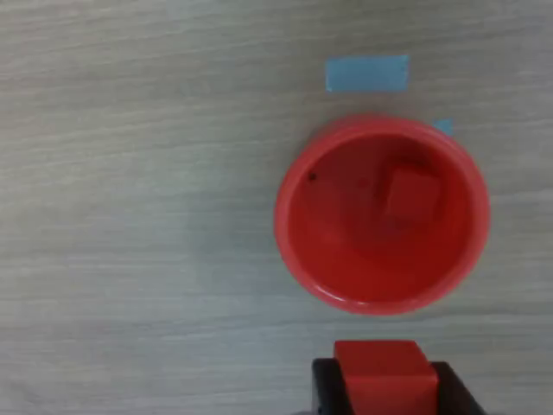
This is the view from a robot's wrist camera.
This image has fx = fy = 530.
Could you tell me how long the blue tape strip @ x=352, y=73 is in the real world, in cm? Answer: 4.4
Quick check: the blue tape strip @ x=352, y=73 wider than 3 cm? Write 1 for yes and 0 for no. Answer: 0
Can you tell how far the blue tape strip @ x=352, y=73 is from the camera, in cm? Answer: 28.9
